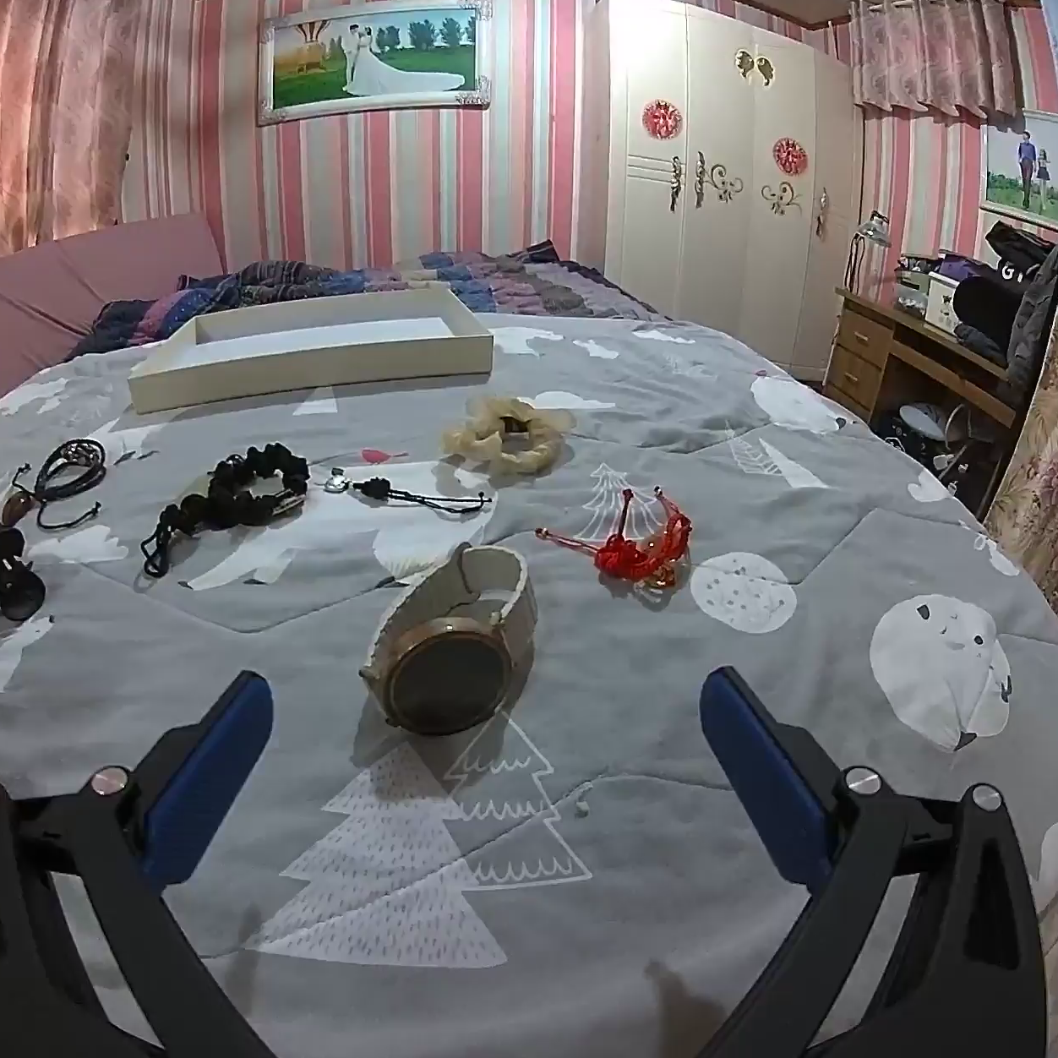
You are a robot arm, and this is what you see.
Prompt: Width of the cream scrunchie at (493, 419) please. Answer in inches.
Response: About 2.5 inches

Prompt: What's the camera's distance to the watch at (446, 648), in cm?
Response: About 15.4 centimeters

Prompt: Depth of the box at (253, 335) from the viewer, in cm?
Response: About 57.0 centimeters

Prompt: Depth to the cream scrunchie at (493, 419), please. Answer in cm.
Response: About 32.5 centimeters

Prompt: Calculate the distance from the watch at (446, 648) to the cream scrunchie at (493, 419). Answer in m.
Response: About 0.200 meters

